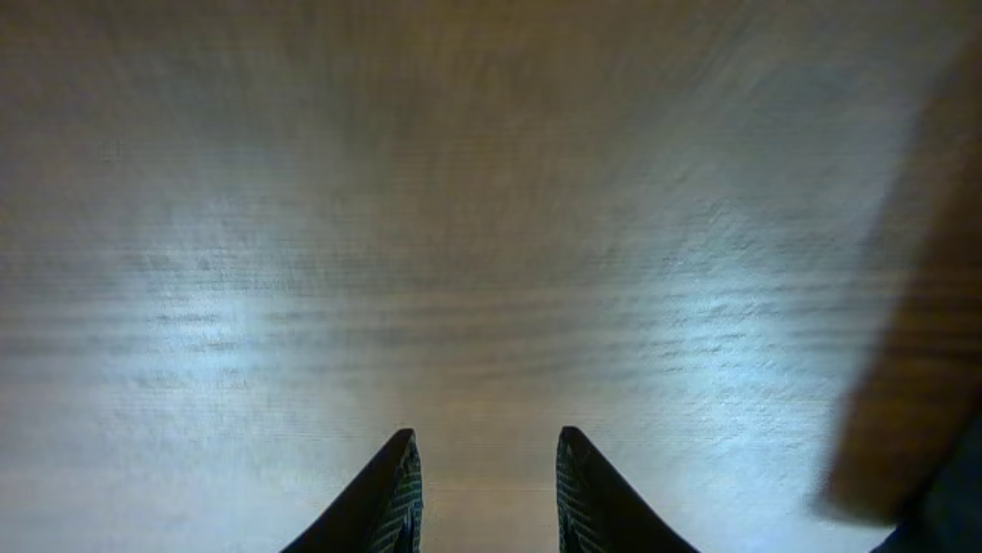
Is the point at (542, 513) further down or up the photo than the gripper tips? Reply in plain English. In the photo, the point at (542, 513) appears further down.
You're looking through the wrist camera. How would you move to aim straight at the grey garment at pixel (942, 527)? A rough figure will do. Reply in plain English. The planar move that aligns the end effector with the grey garment at pixel (942, 527) is 165 millimetres to the right and 89 millimetres down.
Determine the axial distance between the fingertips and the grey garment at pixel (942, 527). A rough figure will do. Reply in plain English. The forward offset of the grey garment at pixel (942, 527) from the gripper's fingertips along the approach axis is 51 millimetres.
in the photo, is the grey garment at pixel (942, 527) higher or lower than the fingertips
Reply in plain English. In the photo, the grey garment at pixel (942, 527) appears lower than the fingertips.
